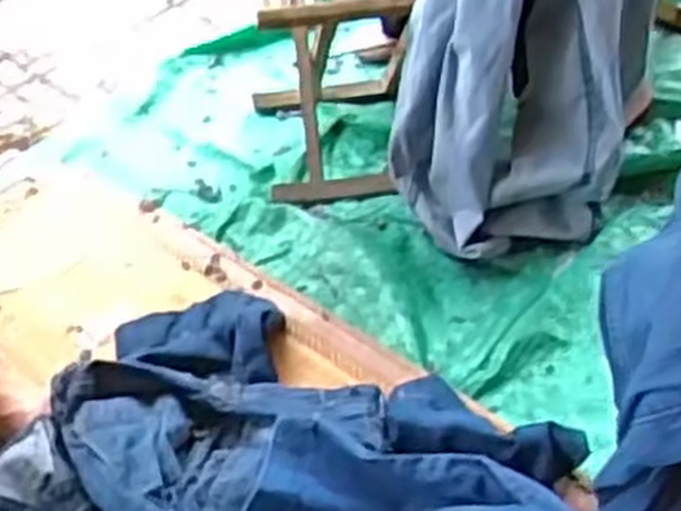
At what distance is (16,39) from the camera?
5.619 feet

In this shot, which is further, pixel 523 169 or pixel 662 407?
pixel 523 169

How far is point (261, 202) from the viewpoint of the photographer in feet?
4.441

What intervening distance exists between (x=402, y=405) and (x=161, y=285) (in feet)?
1.195

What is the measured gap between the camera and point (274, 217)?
1.332m

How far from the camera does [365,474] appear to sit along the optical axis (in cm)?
100.1

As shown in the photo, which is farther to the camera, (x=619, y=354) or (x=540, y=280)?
(x=540, y=280)

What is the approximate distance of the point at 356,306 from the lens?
4.020 feet

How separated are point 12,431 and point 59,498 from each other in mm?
124

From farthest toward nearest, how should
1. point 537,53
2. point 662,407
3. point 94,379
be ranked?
point 537,53 > point 94,379 > point 662,407

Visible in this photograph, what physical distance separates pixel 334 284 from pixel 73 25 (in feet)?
2.555

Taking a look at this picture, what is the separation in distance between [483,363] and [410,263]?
18.6 cm

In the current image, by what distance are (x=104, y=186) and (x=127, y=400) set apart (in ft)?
1.440

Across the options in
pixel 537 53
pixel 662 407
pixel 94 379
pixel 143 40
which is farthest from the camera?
pixel 143 40

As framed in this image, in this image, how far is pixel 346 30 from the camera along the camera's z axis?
166.2cm

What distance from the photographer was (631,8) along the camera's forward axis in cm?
115.3

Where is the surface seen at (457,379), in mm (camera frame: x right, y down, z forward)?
(126, 134, 1125)

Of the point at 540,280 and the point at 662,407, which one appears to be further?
the point at 540,280

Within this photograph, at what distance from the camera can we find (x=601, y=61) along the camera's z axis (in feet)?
3.746

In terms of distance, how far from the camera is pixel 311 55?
1325mm

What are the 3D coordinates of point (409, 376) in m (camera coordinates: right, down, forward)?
(0.075, 0.133, 1.136)

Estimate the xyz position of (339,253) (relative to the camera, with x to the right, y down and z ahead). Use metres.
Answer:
(-0.002, -0.003, 1.270)

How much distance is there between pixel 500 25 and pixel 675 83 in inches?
20.04
